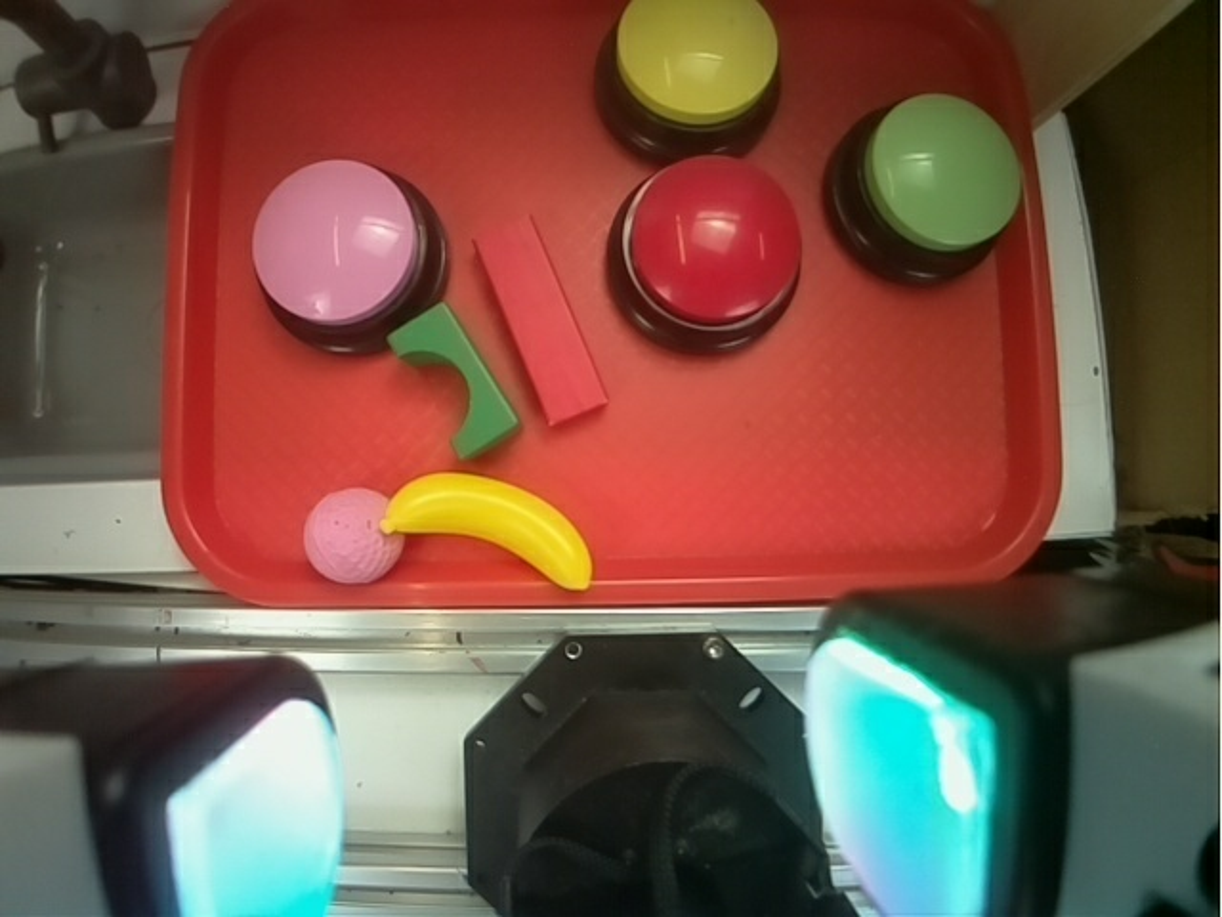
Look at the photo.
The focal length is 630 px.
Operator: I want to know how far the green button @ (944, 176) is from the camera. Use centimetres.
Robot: 27
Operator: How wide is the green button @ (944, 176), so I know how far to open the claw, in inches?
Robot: 3
